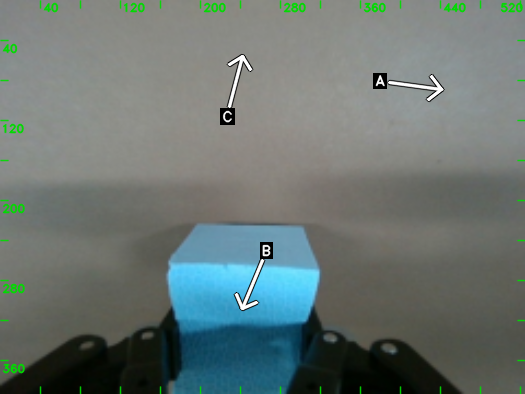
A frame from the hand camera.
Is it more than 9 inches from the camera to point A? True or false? False.
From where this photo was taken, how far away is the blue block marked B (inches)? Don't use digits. Five inches.
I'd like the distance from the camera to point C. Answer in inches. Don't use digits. Seven inches.
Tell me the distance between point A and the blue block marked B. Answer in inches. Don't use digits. Six inches.
